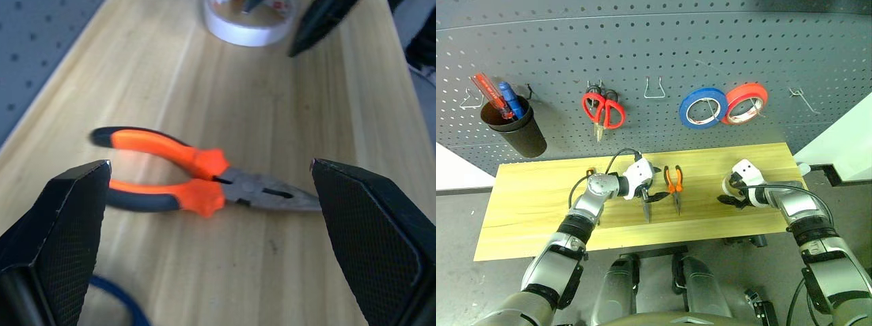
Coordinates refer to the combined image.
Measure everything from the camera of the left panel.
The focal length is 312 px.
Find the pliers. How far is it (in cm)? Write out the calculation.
Location: (203, 180)
Endpoints: (202, 216), (207, 149)
Apparent span = √((207 - 202)² + (216 - 149)²) = 67 px
Physical span ≈ 3.9 cm
Distance = focal length · physical span / apparent span = 312 · 3.9 / 67 = 18.2 cm
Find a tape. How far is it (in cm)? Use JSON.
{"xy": [250, 11], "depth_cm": 28.6}
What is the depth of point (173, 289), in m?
0.155
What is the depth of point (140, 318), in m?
0.143
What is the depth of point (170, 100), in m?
0.230
